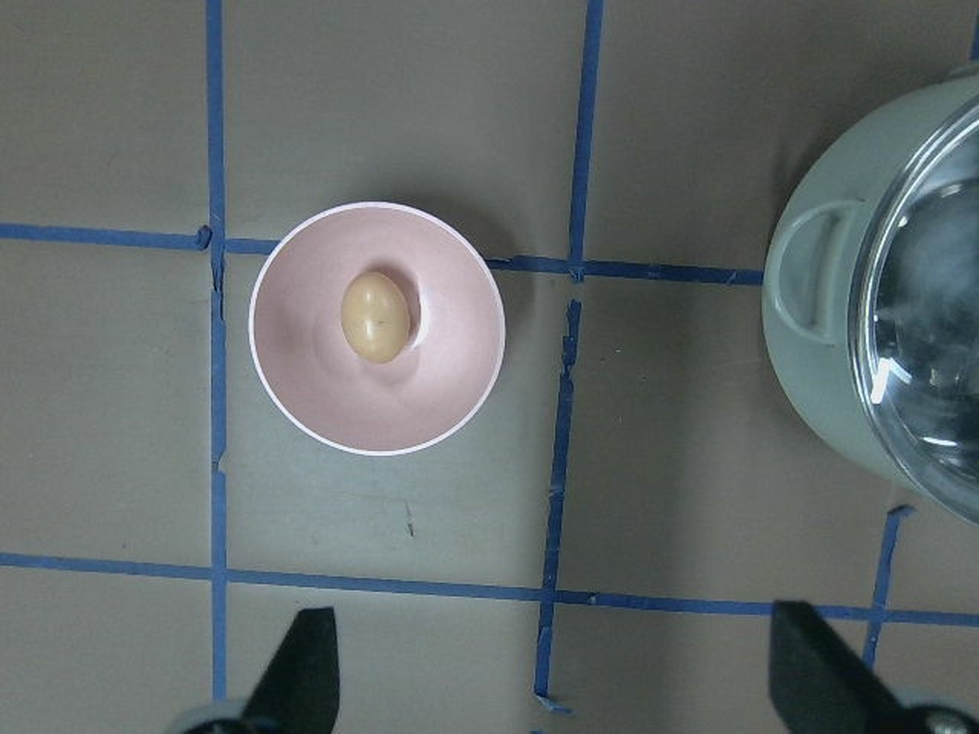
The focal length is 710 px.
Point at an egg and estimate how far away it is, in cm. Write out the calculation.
Position in the image: (375, 320)
Edge pixels: (375, 271), (375, 361)
Size in the image = 361 - 271 = 90 px
True size ≈ 5.7 cm
Distance = focal length * true size / size in the image = 710 * 5.7 / 90 = 45.0 cm
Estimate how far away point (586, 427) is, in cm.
48.8
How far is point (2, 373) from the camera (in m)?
0.482
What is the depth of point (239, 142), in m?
0.453
